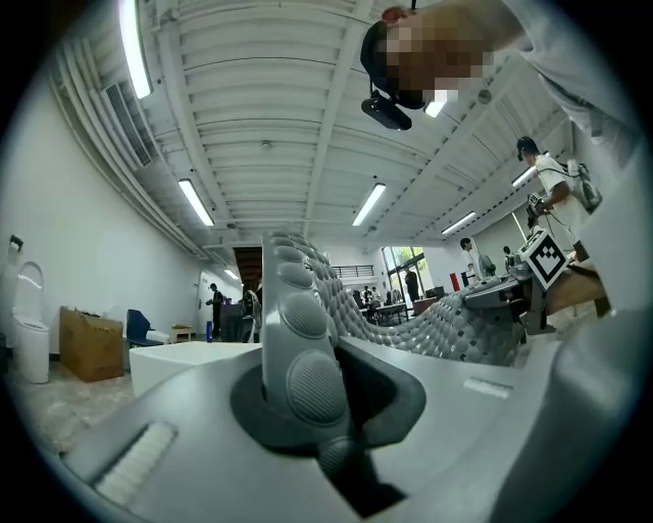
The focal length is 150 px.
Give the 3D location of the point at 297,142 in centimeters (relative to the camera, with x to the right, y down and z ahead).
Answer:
(-38.4, -156.9, 173.6)

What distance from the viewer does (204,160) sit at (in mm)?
1571

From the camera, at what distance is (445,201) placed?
3.017m

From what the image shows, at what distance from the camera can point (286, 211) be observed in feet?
10.073

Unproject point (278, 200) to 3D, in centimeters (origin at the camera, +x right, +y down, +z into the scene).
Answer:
(-91.2, -113.2, 273.3)

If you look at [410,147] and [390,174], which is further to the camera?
[390,174]

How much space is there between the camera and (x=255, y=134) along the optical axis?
1517 mm

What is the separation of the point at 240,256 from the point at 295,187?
9.085 ft

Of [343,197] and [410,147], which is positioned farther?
[343,197]

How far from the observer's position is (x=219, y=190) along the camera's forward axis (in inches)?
86.10

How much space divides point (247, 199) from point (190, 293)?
3.113 m

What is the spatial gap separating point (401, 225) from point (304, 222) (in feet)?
8.398

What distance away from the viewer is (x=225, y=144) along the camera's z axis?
1533 millimetres

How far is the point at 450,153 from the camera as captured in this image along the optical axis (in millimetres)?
1737

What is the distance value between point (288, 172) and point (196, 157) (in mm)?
1329

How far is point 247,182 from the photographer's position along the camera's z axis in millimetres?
2215

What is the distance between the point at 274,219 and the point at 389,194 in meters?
2.393

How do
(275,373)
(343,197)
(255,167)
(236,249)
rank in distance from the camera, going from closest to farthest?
(275,373), (255,167), (343,197), (236,249)

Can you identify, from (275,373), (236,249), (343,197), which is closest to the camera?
(275,373)

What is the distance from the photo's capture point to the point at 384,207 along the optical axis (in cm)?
323.2

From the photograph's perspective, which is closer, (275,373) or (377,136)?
(275,373)

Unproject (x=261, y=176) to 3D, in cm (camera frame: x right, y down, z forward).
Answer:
(-102.4, -133.9, 216.1)

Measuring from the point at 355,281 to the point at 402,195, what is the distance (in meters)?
2.605
